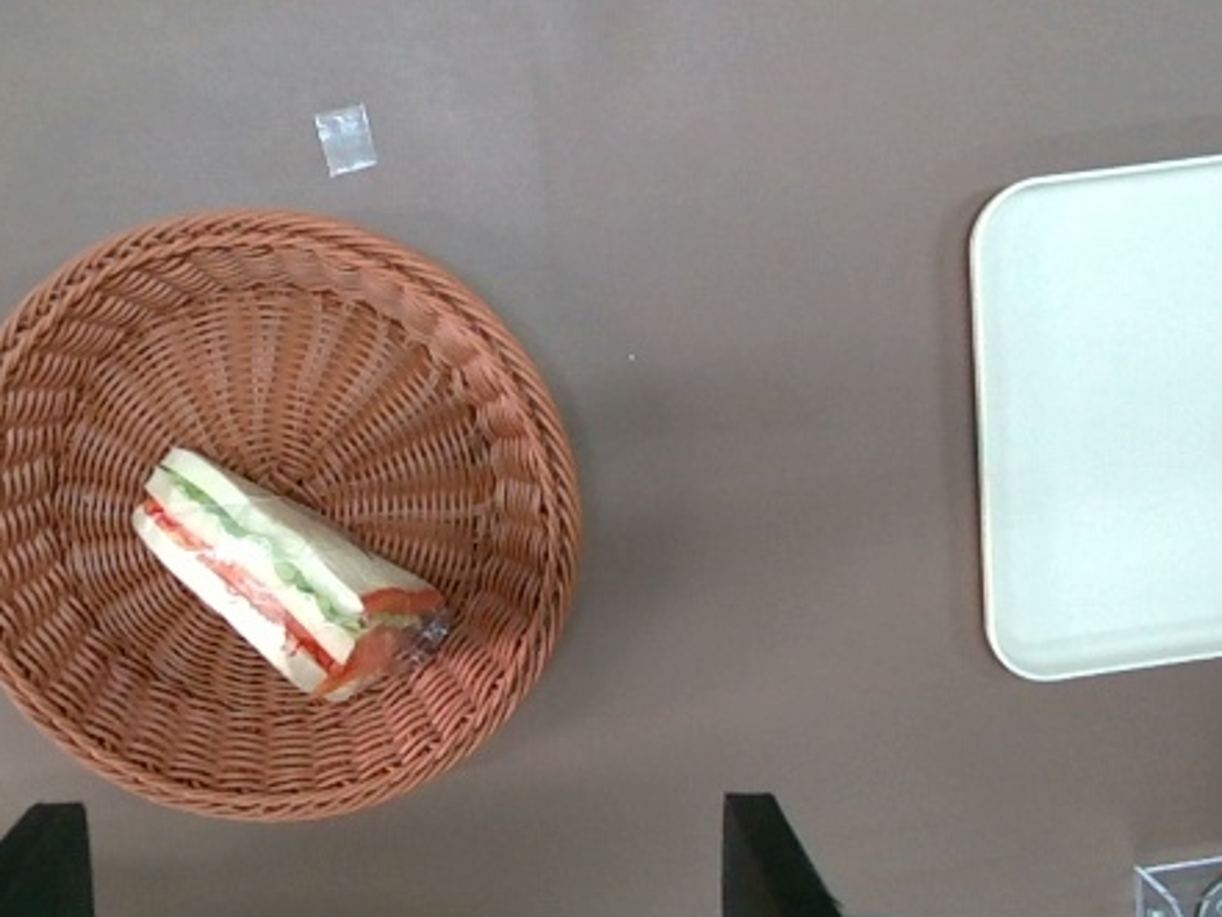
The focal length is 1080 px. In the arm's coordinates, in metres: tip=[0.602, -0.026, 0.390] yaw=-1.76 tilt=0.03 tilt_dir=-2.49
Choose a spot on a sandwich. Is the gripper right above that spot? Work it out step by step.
Sandwich: at (292, 574)
Where the gripper would land: (430, 385)
Gap right in the image ≈ -0.058 m
Gap up in the image ≈ -0.067 m
Image right, in the arm's axes = (cos(yaw), sin(yaw)) = (cos(-1.76), sin(-1.76)) = (-0.188, -0.982)
Image up, in the arm's axes = (-sin(yaw), cos(yaw)) = (0.982, -0.188)
Move = gap right × image right + gap up × image up = -0.058 × (-0.188, -0.982) + (-0.067) × (0.982, -0.188) = (-0.055, 0.070) m
New position = tip + move = (0.602, -0.026) + (-0.055, 0.070) = (0.547, 0.044) m
Distance to move = √((-0.055)² + 0.070²) = 0.089 m
Lined up (within 0.02 m)? 0.089 ≥ 0.02, so no
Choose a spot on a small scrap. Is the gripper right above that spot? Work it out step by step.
Small scrap: at (347, 142)
Where the gripper would land: (430, 385)
Gap right in the image ≈ -0.038 m
Gap up in the image ≈ 0.118 m
Image right, in the arm's axes = (cos(yaw), sin(yaw)) = (cos(-1.76), sin(-1.76)) = (-0.188, -0.982)
Image up, in the arm's axes = (-sin(yaw), cos(yaw)) = (0.982, -0.188)
Move = gap right × image right + gap up × image up = -0.038 × (-0.188, -0.982) + 0.118 × (0.982, -0.188) = (0.123, 0.015) m
New position = tip + move = (0.602, -0.026) + (0.123, 0.015) = (0.725, -0.011) m
Distance to move = √(0.123² + 0.015²) = 0.124 m
Lined up (within 0.02 m)? 0.124 ≥ 0.02, so no
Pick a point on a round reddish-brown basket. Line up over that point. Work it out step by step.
Round reddish-brown basket: at (31, 657)
Where the gripper would land: (430, 385)
Gap right in the image ≈ -0.195 m
Gap up in the image ≈ -0.125 m
Image right, in the arm's axes = (cos(yaw), sin(yaw)) = (cos(-1.76), sin(-1.76)) = (-0.188, -0.982)
Image up, in the arm's axes = (-sin(yaw), cos(yaw)) = (0.982, -0.188)
Move = gap right × image right + gap up × image up = -0.195 × (-0.188, -0.982) + (-0.125) × (0.982, -0.188) = (-0.086, 0.215) m
New position = tip + move = (0.602, -0.026) + (-0.086, 0.215) = (0.516, 0.189) m
Distance to move = √((-0.086)² + 0.215²) = 0.232 m
Lined up already (within 0.02 m)? 0.232 ≥ 0.02, so no
